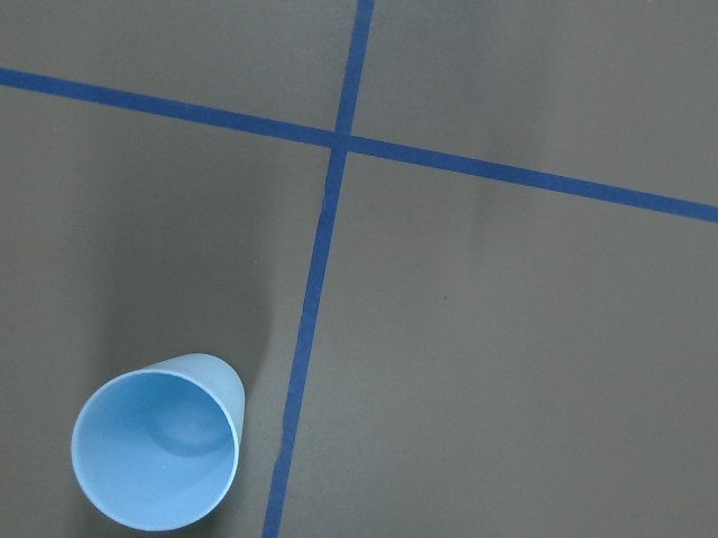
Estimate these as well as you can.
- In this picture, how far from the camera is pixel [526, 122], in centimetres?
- 33.5cm
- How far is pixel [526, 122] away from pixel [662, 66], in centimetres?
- 9.9cm
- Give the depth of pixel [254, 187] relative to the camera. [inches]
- 12.8in
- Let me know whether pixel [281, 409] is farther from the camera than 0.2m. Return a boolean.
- true
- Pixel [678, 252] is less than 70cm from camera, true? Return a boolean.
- true
